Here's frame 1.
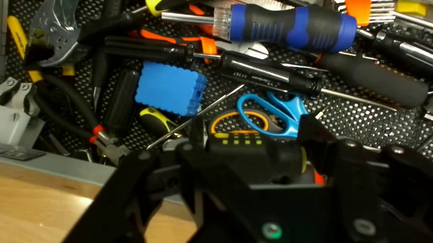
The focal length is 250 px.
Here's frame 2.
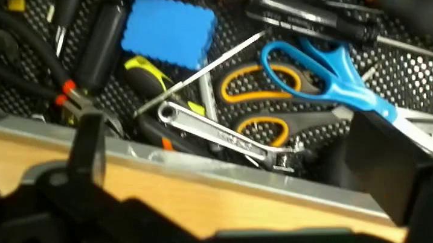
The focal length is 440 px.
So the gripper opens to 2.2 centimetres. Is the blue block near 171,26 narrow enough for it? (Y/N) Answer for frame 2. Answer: N.
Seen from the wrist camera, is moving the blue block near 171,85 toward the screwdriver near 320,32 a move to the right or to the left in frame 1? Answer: right
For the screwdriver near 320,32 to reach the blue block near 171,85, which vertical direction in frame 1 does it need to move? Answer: down
